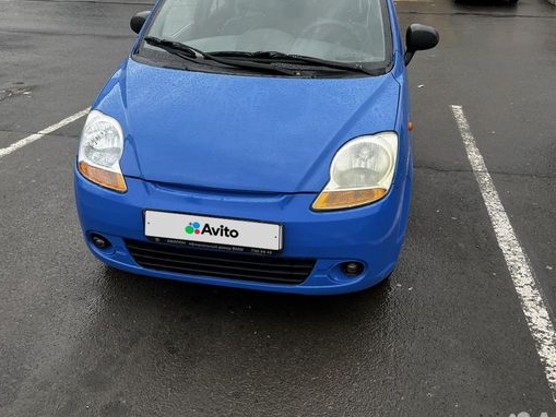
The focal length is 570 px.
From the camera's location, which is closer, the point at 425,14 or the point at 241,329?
the point at 241,329

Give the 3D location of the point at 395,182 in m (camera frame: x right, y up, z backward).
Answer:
(0.58, 0.13, -2.78)

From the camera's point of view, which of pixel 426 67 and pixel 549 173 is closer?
pixel 549 173

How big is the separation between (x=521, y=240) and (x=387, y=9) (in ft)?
5.94

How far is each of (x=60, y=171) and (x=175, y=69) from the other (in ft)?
6.47

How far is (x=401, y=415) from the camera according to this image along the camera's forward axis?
8.14 feet

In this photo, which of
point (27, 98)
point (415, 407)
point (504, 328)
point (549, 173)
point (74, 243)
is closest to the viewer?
point (415, 407)

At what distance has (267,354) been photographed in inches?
110

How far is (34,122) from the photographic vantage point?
601 cm

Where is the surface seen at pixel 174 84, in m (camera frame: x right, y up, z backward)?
(-0.59, 0.71, -3.21)

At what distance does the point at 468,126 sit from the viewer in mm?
6139

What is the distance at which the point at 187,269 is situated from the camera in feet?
9.18

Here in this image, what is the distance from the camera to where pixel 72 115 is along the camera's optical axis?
628cm

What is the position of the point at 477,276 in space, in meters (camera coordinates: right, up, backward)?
(1.20, -0.41, -3.45)

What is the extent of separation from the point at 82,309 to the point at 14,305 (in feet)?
1.26

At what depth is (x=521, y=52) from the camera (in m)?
9.85

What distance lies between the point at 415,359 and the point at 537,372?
22.2 inches

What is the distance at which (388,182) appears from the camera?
2741mm

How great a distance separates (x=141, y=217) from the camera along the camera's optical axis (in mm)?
2656

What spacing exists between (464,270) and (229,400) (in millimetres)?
1737

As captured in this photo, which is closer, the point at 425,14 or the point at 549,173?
the point at 549,173

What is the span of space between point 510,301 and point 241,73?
2.01m

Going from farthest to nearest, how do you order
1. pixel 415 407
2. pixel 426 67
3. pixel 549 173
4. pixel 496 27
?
1. pixel 496 27
2. pixel 426 67
3. pixel 549 173
4. pixel 415 407
